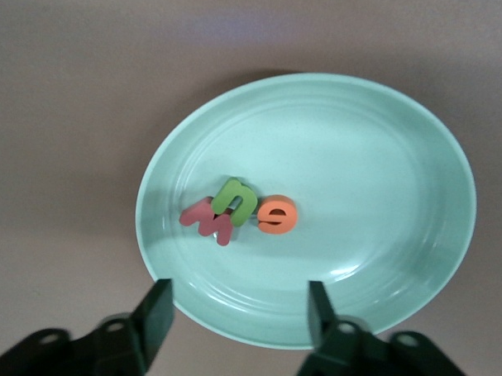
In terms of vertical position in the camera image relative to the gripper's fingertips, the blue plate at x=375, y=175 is further up.
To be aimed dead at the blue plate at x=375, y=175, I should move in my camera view up.
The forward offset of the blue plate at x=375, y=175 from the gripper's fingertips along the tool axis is 3.7 cm.
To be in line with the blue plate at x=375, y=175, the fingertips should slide 8.0 cm right.
